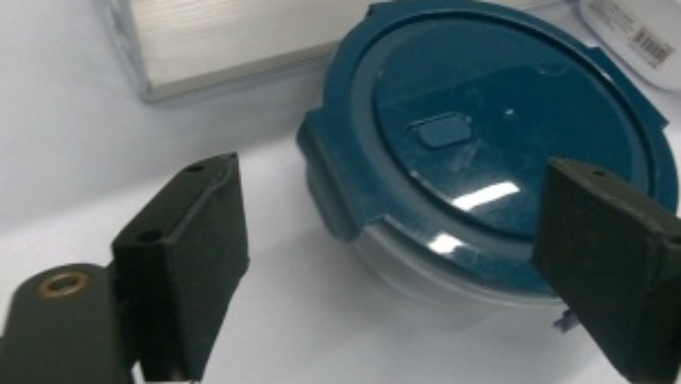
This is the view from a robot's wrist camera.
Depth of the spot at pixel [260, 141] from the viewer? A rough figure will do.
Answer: 10 in from the camera.
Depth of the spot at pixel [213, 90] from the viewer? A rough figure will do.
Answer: 10 in from the camera.
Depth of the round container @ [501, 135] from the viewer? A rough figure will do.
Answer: 7 in from the camera.
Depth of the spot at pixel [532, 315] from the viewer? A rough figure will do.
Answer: 9 in from the camera.
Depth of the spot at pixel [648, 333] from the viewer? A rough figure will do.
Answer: 3 in from the camera.
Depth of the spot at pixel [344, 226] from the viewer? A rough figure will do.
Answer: 7 in from the camera.
